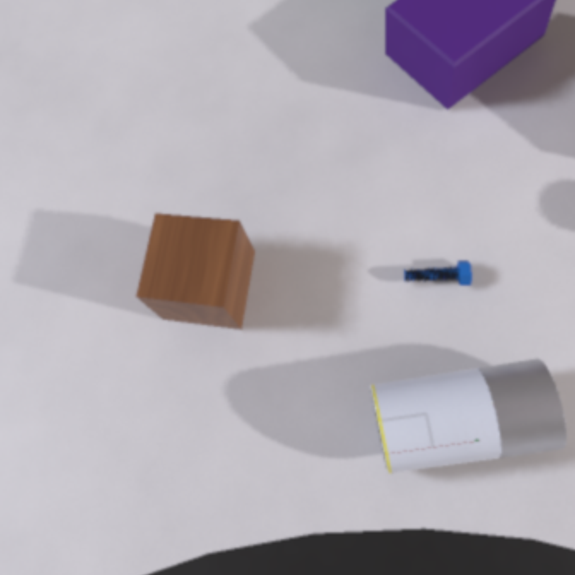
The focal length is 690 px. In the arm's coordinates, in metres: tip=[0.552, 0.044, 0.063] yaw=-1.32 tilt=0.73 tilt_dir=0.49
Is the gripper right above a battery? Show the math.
Battery: at (469, 416)
Spot straight below the gripper: (339, 444)
Error right in the picture ~ 0.037 m
Error up in the picture ~ 0.005 m
Picture right, in the arm's axes = (cos(yaw), sin(yaw)) = (cos(-1.32), sin(-1.32)) = (0.248, -0.969)
Picture up, in the arm's axes = (-sin(yaw), cos(yaw)) = (0.969, 0.248)
Move = error right * picture right + error up * picture up = 0.037 * (0.248, -0.969) + 0.005 * (0.969, 0.248) = (0.014, -0.035) m
Goal = tip + move = (0.552, 0.044) + (0.014, -0.035) = (0.566, 0.009) m
Distance to move = sqrt(0.014**2 + (-0.035)**2) = 0.038 m
Lined up (within 0.02 m)? 0.038 >= 0.02, so no
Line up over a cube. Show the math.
Cube: at (197, 271)
Spot straight below the gripper: (339, 444)
Error right in the picture ~ -0.042 m
Error up in the picture ~ 0.051 m
Picture right, in the arm's axes = (cos(yaw), sin(yaw)) = (cos(-1.32), sin(-1.32)) = (0.248, -0.969)
Picture up, in the arm's axes = (-sin(yaw), cos(yaw)) = (0.969, 0.248)
Move = error right * picture right + error up * picture up = -0.042 * (0.248, -0.969) + 0.051 * (0.969, 0.248) = (0.039, 0.053) m
Goal = tip + move = (0.552, 0.044) + (0.039, 0.053) = (0.591, 0.097) m
Distance to move = sqrt(0.039**2 + 0.053**2) = 0.066 m
Lined up to begin with (within 0.02 m)? 0.066 >= 0.02, so no
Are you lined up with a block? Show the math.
Block: at (469, 19)
Spot straight below the gripper: (339, 444)
Error right in the picture ~ 0.050 m
Error up in the picture ~ 0.136 m
Picture right, in the arm's axes = (cos(yaw), sin(yaw)) = (cos(-1.32), sin(-1.32)) = (0.248, -0.969)
Picture up, in the arm's axes = (-sin(yaw), cos(yaw)) = (0.969, 0.248)
Move = error right * picture right + error up * picture up = 0.050 * (0.248, -0.969) + 0.136 * (0.969, 0.248) = (0.144, -0.015) m
Goal = tip + move = (0.552, 0.044) + (0.144, -0.015) = (0.696, 0.029) m
Distance to move = sqrt(0.144**2 + (-0.015)**2) = 0.145 m
Lined up (within 0.02 m)? 0.145 >= 0.02, so no
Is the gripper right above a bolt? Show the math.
Bolt: at (442, 274)
Spot straight below the gripper: (339, 444)
Error right in the picture ~ 0.035 m
Error up in the picture ~ 0.054 m
Picture right, in the arm's axes = (cos(yaw), sin(yaw)) = (cos(-1.32), sin(-1.32)) = (0.248, -0.969)
Picture up, in the arm's axes = (-sin(yaw), cos(yaw)) = (0.969, 0.248)
Move = error right * picture right + error up * picture up = 0.035 * (0.248, -0.969) + 0.054 * (0.969, 0.248) = (0.061, -0.021) m
Goal = tip + move = (0.552, 0.044) + (0.061, -0.021) = (0.613, 0.023) m
Distance to move = sqrt(0.061**2 + (-0.021)**2) = 0.065 m
Lined up (within 0.02 m)? 0.065 >= 0.02, so no
